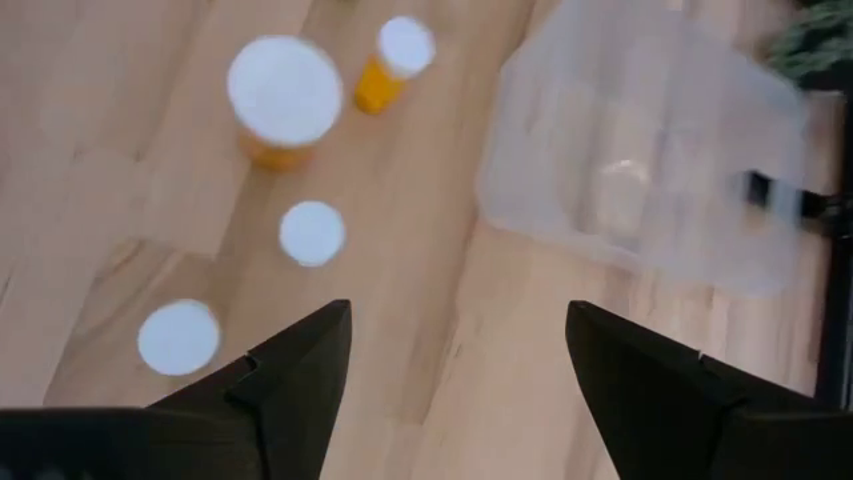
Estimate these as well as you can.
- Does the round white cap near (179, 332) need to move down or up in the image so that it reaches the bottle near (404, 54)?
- up
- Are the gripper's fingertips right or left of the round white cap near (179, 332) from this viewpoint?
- right
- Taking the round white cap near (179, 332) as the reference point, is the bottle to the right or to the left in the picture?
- right
